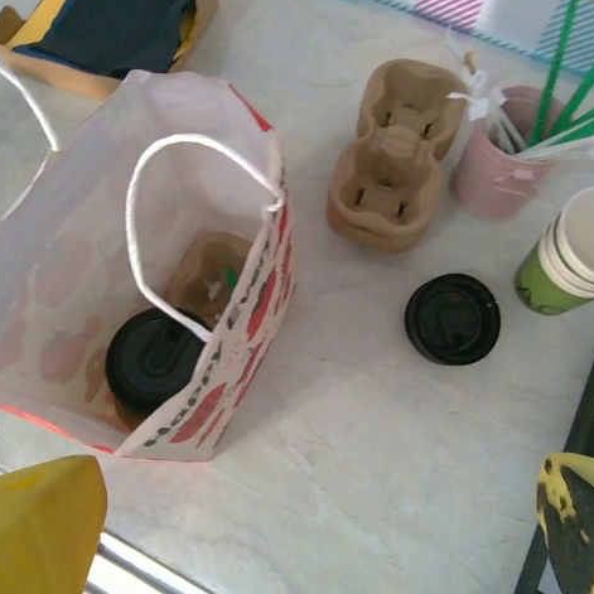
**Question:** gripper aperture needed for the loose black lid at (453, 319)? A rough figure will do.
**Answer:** ~9 cm

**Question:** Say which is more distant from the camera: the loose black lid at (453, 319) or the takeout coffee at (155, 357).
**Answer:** The loose black lid

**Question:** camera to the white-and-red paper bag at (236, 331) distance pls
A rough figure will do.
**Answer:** ~29 cm

